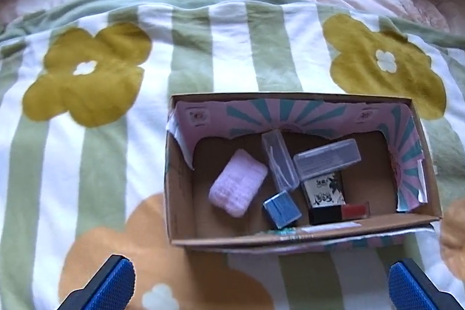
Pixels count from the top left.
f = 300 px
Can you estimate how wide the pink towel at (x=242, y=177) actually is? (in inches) The pink towel at (x=242, y=177): about 2.0 inches.
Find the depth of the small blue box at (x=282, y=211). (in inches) 14.9 inches, roughly.
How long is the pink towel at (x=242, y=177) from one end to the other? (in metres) Roughly 0.076 metres.
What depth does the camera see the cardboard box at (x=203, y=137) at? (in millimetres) It's 423 millimetres away.
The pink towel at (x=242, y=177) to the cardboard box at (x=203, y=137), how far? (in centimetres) roughly 8.9 centimetres
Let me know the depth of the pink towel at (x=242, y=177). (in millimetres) That's 383 millimetres.
